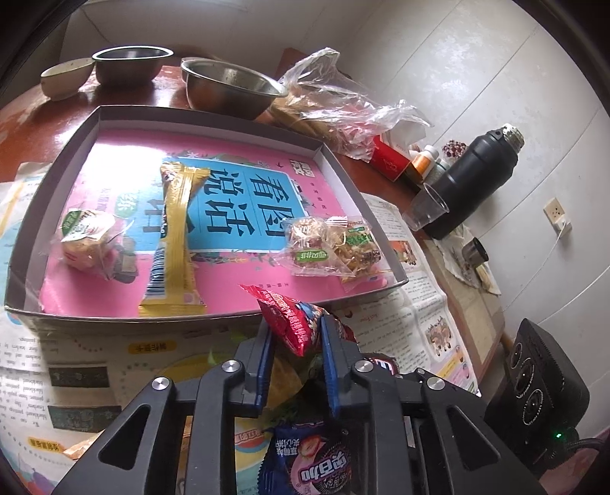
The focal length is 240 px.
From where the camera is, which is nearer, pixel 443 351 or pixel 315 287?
pixel 315 287

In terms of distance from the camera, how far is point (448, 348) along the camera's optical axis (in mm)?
256

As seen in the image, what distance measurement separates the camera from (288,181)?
25.8 cm

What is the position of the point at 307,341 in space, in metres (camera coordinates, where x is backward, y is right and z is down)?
(-0.099, 0.003, 0.035)

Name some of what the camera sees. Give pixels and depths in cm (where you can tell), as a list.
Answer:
- box [126, 318]
- red packet [289, 320]: 10.2 cm

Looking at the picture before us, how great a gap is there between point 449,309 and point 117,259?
0.408m

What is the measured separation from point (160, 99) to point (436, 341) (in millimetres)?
537

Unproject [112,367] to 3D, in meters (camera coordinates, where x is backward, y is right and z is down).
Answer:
(-0.091, -0.107, 0.060)

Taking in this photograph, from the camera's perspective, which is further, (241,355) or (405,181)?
(405,181)

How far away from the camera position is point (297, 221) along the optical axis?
0.592 ft

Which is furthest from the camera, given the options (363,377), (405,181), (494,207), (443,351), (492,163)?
(494,207)

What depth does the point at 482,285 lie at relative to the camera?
469mm

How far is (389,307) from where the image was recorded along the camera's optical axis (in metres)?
0.235

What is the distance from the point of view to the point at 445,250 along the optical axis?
423 millimetres

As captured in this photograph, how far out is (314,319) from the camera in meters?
0.112

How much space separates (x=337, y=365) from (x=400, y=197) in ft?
1.488

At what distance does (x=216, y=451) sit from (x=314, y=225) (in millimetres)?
157

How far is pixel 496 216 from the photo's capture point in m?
0.597
